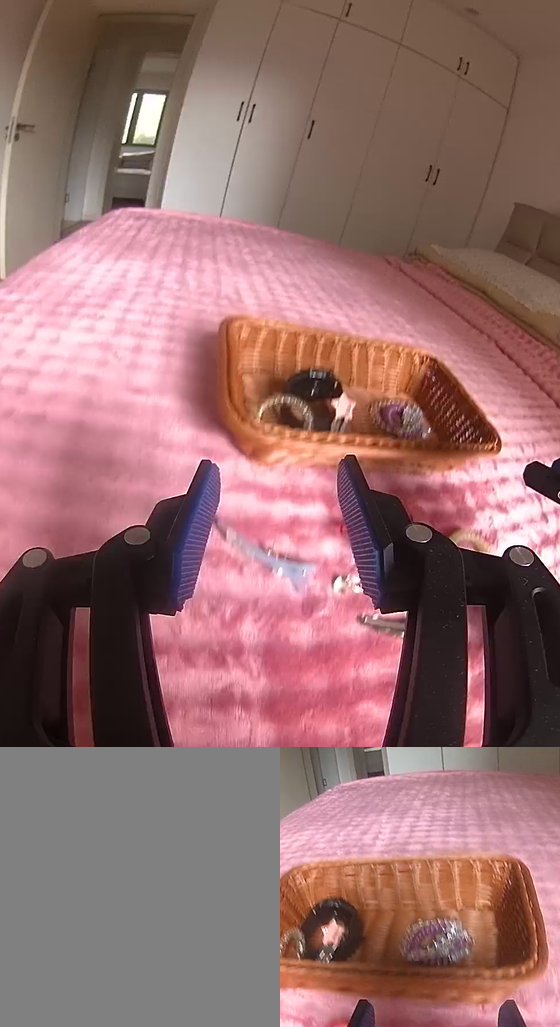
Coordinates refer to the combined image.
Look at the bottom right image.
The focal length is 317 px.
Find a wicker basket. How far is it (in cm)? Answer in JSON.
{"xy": [522, 918], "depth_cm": 26.5}
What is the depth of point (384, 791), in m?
0.969
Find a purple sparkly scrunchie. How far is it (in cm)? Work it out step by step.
Position in the image: (437, 941)
Edge pixels: (401, 943), (473, 940)
Apparent span = √((473 − 401)² + (943 − 940)²) = 72 px
Physical span ≈ 6.8 cm
Depth = focal length × physical span / apparent span = 317 × 6.8 / 72 = 29.9 cm
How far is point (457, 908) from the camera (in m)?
0.365
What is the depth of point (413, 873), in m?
0.362
